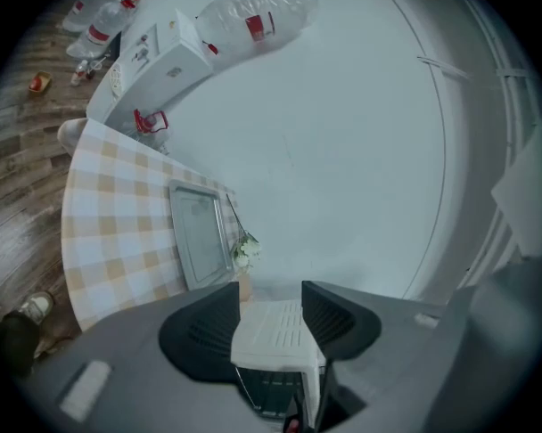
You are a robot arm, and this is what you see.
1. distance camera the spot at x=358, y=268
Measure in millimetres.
Roughly 844 mm from the viewpoint.
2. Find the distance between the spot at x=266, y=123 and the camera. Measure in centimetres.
About 56.0 cm from the camera.
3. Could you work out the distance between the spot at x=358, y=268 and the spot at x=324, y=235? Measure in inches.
Close to 16.5 in.
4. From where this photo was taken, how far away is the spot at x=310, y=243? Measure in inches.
Around 31.5 in.
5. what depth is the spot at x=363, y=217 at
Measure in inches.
I'd say 27.0 in.
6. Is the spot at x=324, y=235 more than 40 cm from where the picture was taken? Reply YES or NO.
YES
